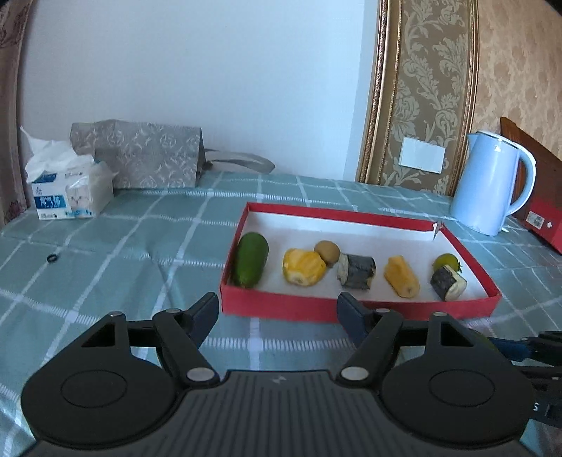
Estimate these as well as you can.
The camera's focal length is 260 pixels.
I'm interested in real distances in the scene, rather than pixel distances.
The distance from the spot at x=374, y=68 to the spot at x=178, y=138 is 54 cm.
The picture puts the spot at x=77, y=142 at a depth of 38 cm.
Relative to the camera, the spot at x=335, y=236 sits at a depth of 37 cm.
